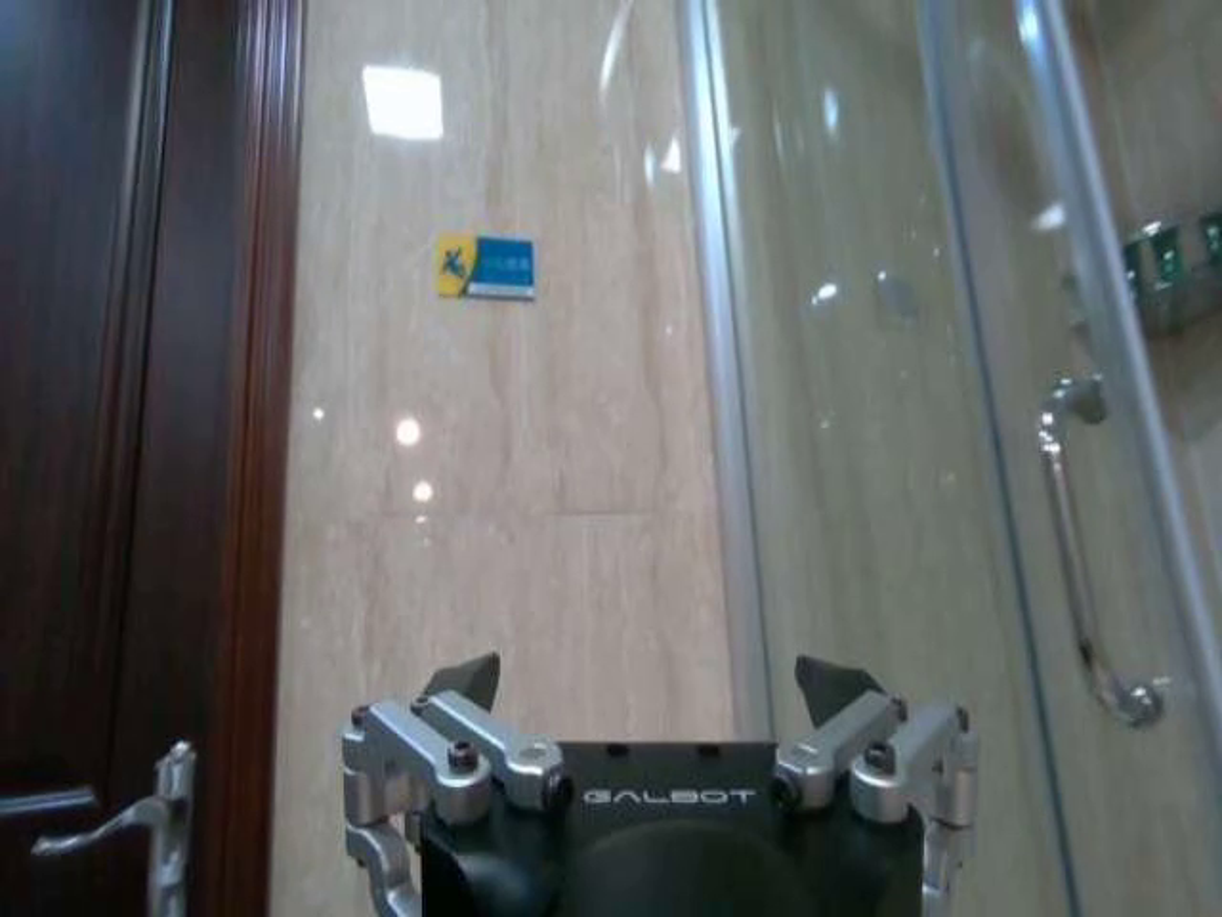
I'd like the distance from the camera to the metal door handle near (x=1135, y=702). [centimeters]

roughly 33.0 centimeters

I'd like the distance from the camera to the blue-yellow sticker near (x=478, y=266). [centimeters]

roughly 74.9 centimeters

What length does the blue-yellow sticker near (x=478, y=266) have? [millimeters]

roughly 115 millimeters

